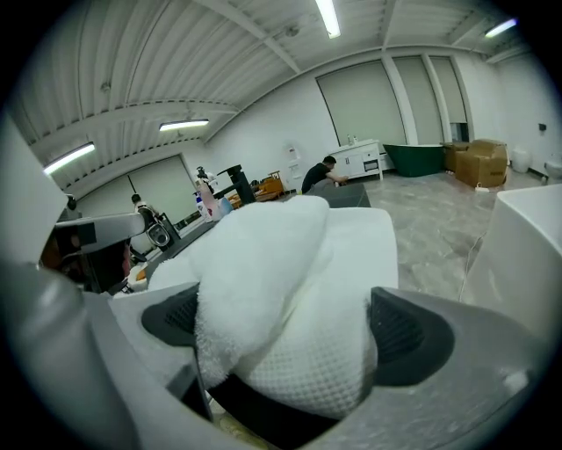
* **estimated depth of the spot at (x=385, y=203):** 1.59 m.
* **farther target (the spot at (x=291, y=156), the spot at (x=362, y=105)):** The spot at (x=291, y=156).
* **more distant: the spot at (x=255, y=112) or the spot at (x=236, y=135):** The spot at (x=236, y=135).
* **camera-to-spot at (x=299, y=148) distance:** 3.11 m.
